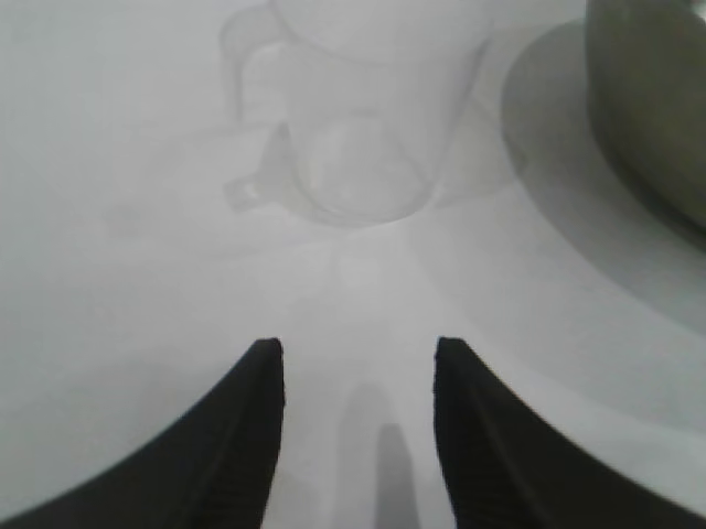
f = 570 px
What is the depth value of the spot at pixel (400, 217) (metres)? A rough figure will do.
About 0.22 m
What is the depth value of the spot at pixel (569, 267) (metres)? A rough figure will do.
About 0.21 m
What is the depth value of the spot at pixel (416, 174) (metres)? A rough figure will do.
About 0.21 m
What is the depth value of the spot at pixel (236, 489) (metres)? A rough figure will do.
About 0.08 m
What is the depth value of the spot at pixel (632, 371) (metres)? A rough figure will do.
About 0.19 m
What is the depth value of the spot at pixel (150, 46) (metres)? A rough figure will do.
About 0.27 m
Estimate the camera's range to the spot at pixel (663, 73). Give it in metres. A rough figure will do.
About 0.17 m
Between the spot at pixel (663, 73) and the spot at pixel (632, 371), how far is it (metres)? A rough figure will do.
About 0.09 m
